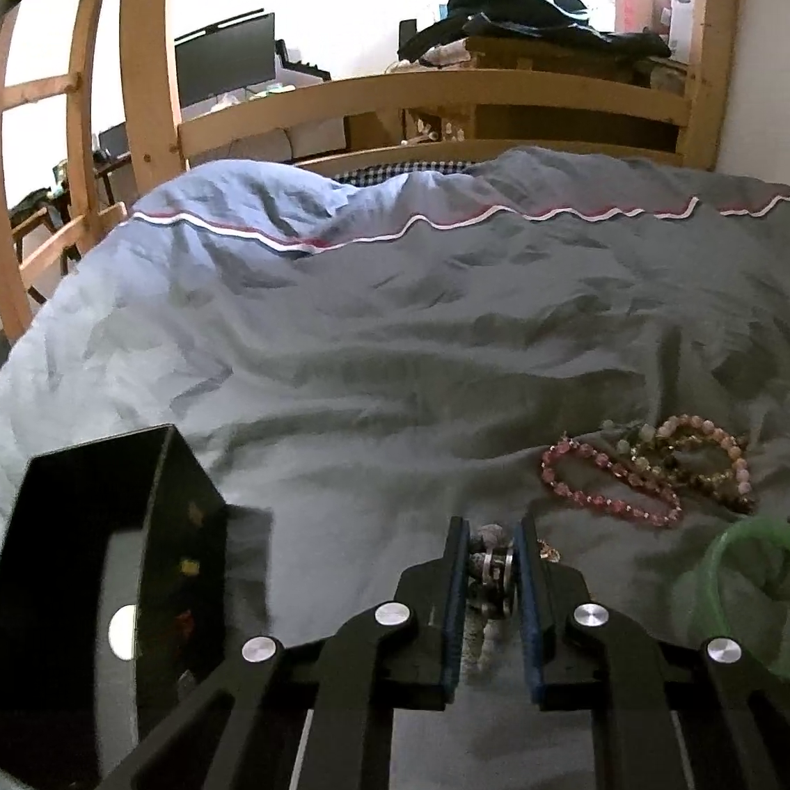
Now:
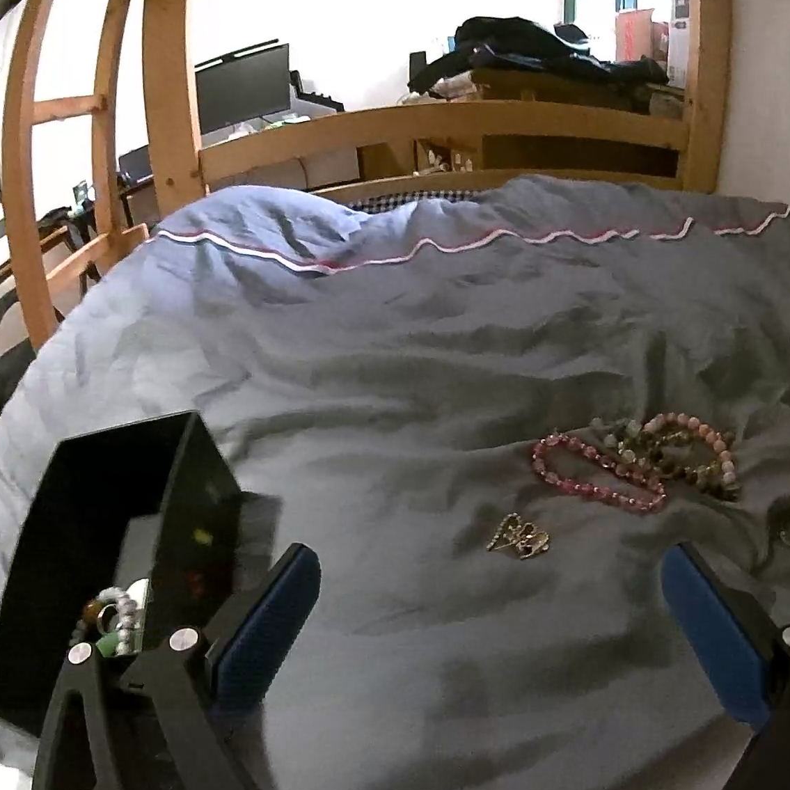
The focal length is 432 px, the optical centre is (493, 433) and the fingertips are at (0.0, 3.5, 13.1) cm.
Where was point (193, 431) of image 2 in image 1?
[171, 447]
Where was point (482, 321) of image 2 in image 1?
[482, 309]
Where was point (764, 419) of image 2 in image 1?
[778, 421]
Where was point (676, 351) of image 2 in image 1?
[691, 346]
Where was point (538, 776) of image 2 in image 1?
out of view
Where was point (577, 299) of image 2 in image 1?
[583, 286]
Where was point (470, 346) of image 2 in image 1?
[469, 338]
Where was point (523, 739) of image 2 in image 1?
[549, 776]
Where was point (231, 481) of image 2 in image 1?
[215, 495]
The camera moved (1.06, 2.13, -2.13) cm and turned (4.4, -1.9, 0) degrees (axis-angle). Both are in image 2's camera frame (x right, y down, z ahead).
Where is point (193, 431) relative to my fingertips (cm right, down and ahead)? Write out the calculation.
In image 1: (171, 447)
Lens distortion: too large to triangulate
Depth ≈ 17.2 cm
Right of the camera ≈ -14.5 cm
Down from the camera ≈ -0.1 cm
From the fingertips = (right, down, depth) - fingertips = (-14.5, -0.1, 17.2) - (0.0, 3.5, 13.1) = (-14.5, -3.6, 4.1) cm
Is that point where the fingertips would close? no
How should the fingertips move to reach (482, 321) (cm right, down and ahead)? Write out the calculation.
In image 1: (482, 309)
Lens distortion: small
Corrected for the turn = (482, 309) rotated by (-4.4, 1.9, 0) degrees = (496, 344)
Shift in y = 344 - 321 = 23 px
Pixels from centre = 344 - 433 = -89 px
Depth = (focal length · move down - pixels from centre · move ahead) / shift = (432 · 2.13 - (-89) · (-2.13)) / 23 = (920.16 - 189.57) / 23 = 730.59 / 23 = 31.8 cm
Right of the camera ≈ -0.8 cm
Down from the camera ≈ -8.4 cm
From the fingertips = (right, down, depth) - fingertips = (-0.8, -8.4, 31.8) - (0.0, 3.5, 13.1) = (-0.8, -11.9, 18.7) cm
Is that point where the fingertips would close? no
